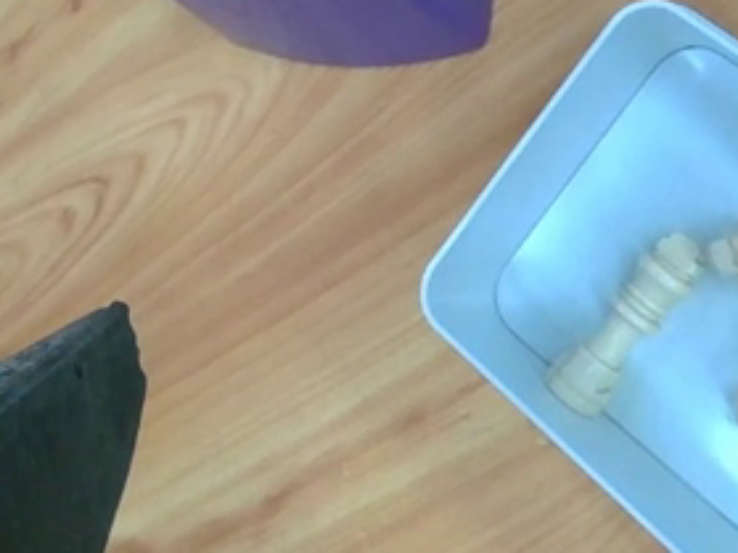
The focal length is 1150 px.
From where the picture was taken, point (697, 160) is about 12.2 inches away.
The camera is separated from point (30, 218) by 16.3 inches.
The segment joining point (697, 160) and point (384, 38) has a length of 3.8 inches.
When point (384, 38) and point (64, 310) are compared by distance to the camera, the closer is point (384, 38).
